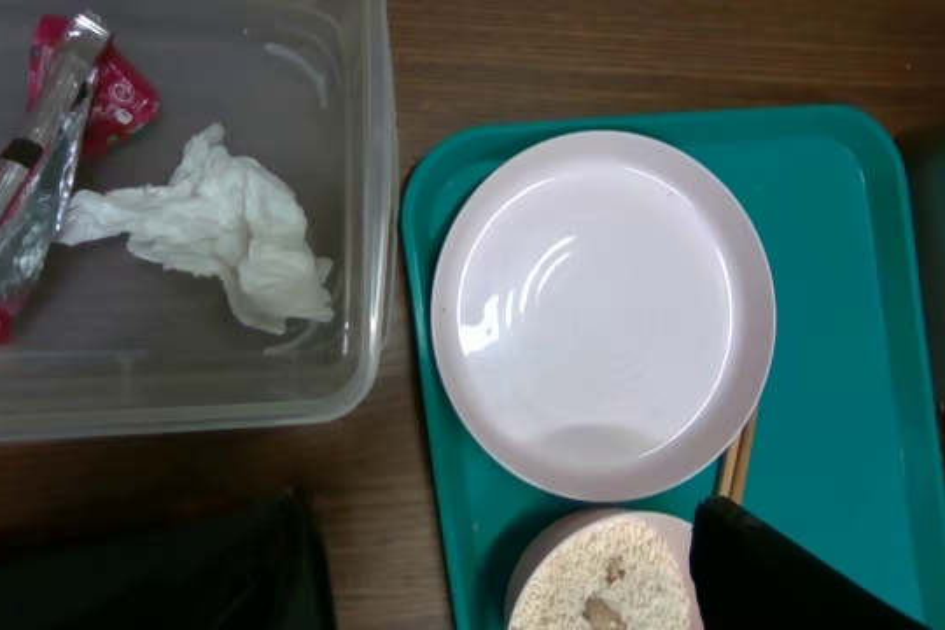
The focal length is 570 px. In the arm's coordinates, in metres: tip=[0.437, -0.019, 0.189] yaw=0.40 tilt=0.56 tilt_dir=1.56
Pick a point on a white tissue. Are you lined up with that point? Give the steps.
White tissue: pixel (226, 237)
Going straight down, the gripper lands at: (405, 401)
Gap right in the image ≈ -0.075 m
Gap up in the image ≈ 0.071 m
Image right, in the arm's axes = (cos(yaw), sin(yaw)) = (cos(0.40), sin(0.40)) = (0.921, 0.389)
Image up, in the arm's axes = (-sin(yaw), cos(yaw)) = (-0.389, 0.921)
Move = gap right × image right + gap up × image up = -0.075 × (0.921, 0.389) + 0.071 × (-0.389, 0.921) = (-0.097, 0.036) m
Goal = tip + move = (0.437, -0.019) + (-0.097, 0.036) = (0.340, 0.017) m
Length of the move = √((-0.097)² + 0.036²) = 0.103 m
Lined up (within 0.02 m)? 0.103 ≥ 0.02, so no
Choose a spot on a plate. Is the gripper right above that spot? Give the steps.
Plate: pixel (601, 307)
Going straight down, the gripper lands at: (405, 401)
Gap right in the image ≈ 0.101 m
Gap up in the image ≈ 0.049 m
Image right, in the arm's axes = (cos(yaw), sin(yaw)) = (cos(0.40), sin(0.40)) = (0.921, 0.389)
Image up, in the arm's axes = (-sin(yaw), cos(yaw)) = (-0.389, 0.921)
Move = gap right × image right + gap up × image up = 0.101 × (0.921, 0.389) + 0.049 × (-0.389, 0.921) = (0.074, 0.084) m
Goal = tip + move = (0.437, -0.019) + (0.074, 0.084) = (0.511, 0.065) m
Length of the move = √(0.074² + 0.084²) = 0.112 m
Lined up (within 0.02 m)? 0.112 ≥ 0.02, so no
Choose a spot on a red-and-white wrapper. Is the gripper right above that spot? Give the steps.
Red-and-white wrapper: pixel (44, 158)
Going straight down, the gripper lands at: (405, 401)
Gap right in the image ≈ -0.139 m
Gap up in the image ≈ 0.098 m
Image right, in the arm's axes = (cos(yaw), sin(yaw)) = (cos(0.40), sin(0.40)) = (0.921, 0.389)
Image up, in the arm's axes = (-sin(yaw), cos(yaw)) = (-0.389, 0.921)
Move = gap right × image right + gap up × image up = -0.139 × (0.921, 0.389) + 0.098 × (-0.389, 0.921) = (-0.166, 0.036) m
Goal = tip + move = (0.437, -0.019) + (-0.166, 0.036) = (0.271, 0.017) m
Length of the move = √((-0.166)² + 0.036²) = 0.170 m
Lined up (within 0.02 m)? 0.170 ≥ 0.02, so no
